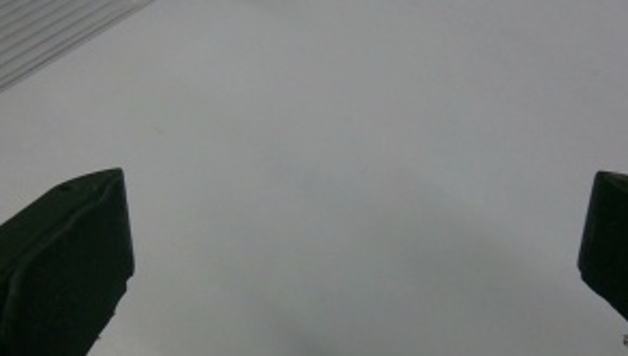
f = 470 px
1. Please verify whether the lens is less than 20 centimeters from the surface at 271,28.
no
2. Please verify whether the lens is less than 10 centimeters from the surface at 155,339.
no
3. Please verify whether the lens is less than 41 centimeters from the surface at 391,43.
yes
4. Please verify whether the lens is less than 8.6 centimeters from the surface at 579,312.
no
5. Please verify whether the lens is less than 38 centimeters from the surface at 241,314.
yes
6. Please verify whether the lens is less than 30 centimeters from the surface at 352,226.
yes
